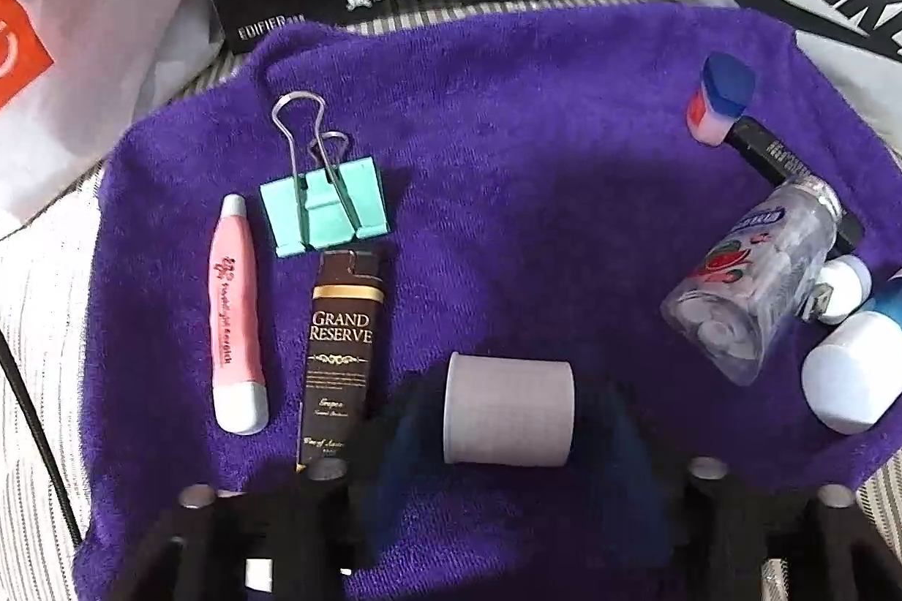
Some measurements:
- What does the white roll at column 508, row 409 measure across?
- 3.1 cm
- Which one is more in the foreground, the purple towel at column 523, row 140 or the white roll at column 508, row 409?
- The white roll
- Could you work out the distance between the purple towel at column 523, row 140 and the white roll at column 508, row 409?
- 11.3 cm
